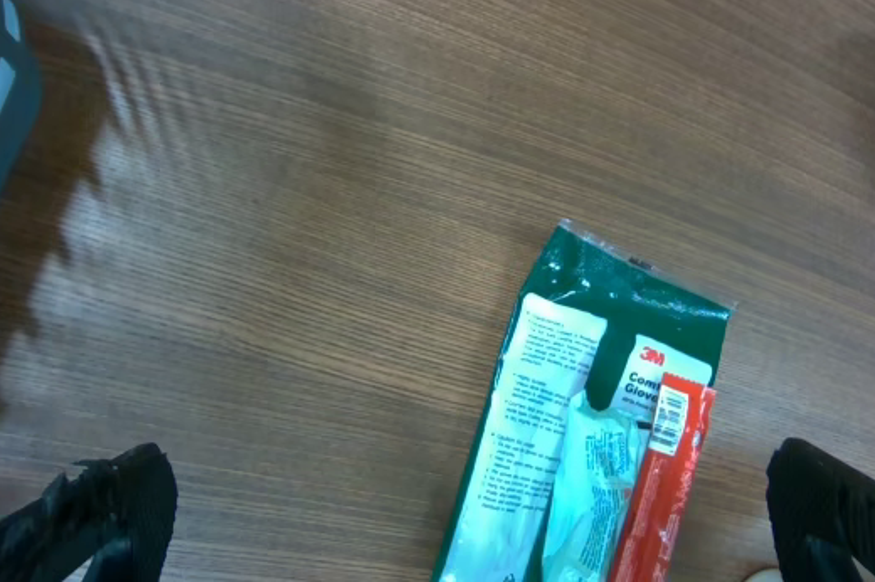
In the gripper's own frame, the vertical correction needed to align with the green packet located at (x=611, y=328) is 9.0 cm down.
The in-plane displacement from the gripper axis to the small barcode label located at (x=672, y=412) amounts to 9.6 cm to the right and 11.1 cm down.
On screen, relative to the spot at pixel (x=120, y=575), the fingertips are higher.
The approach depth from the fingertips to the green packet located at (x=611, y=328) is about 19.8 cm.
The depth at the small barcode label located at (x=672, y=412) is 27.9 cm.
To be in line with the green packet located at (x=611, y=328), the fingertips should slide 7.3 cm to the right.
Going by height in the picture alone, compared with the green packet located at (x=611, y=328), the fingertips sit lower.
